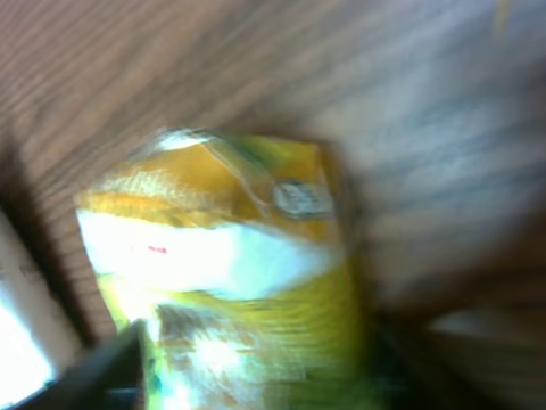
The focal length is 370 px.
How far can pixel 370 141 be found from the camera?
8.6 cm

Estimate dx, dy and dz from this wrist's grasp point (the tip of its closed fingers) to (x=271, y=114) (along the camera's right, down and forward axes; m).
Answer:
(0.003, -0.058, 0.003)

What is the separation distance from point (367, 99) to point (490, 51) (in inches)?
0.96

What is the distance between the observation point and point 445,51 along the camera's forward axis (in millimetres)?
74

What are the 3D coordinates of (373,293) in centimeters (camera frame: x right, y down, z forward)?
(2.6, 2.3, 9.5)

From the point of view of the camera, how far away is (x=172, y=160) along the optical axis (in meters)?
0.081

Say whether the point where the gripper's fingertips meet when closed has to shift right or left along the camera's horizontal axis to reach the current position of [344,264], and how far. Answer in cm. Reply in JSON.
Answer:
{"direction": "right", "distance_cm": 1.9}

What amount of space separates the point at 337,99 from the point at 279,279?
0.045 metres

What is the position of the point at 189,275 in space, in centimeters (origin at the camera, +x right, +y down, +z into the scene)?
(-1.7, 1.4, 7.6)

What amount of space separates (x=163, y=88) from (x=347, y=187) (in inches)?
2.66

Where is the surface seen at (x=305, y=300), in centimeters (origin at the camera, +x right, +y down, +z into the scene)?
(0.7, 1.9, 7.5)

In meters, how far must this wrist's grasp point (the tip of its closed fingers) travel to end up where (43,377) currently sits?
0.128

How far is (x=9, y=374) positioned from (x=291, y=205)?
0.545ft

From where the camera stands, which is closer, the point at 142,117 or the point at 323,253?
the point at 323,253

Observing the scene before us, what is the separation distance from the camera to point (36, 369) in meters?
0.161

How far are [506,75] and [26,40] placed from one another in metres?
0.175

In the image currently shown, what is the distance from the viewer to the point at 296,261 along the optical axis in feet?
0.243

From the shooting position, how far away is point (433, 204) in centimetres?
8.2

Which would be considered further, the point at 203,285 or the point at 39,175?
the point at 39,175

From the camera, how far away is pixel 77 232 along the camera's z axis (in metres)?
0.167

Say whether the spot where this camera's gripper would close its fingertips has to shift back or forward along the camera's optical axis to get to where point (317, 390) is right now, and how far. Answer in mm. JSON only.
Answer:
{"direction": "back", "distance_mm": 17}

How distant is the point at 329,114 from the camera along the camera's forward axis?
0.295ft

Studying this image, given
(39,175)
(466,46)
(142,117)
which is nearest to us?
(466,46)

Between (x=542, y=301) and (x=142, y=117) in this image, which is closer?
(x=542, y=301)

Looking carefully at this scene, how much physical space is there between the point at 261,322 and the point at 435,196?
0.046 metres

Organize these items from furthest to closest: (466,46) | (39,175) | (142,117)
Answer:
(39,175)
(142,117)
(466,46)

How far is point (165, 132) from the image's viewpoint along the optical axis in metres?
0.121
